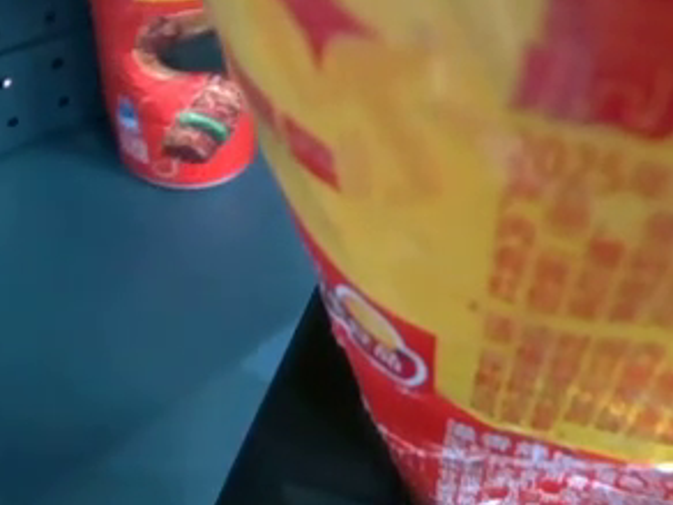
From where this photo was taken, how far away is the surface at (40,400) in metres? Answer in JSON. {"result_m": 0.303}
Find the depth of the surface at (222,409). [metres] Answer in JSON. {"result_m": 0.307}
How far does the surface at (44,17) lie from the point of view of this shot in metres? Answer in JSON. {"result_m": 0.345}
Camera-to-surface at (229,441) range in metres? Answer in JSON. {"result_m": 0.300}
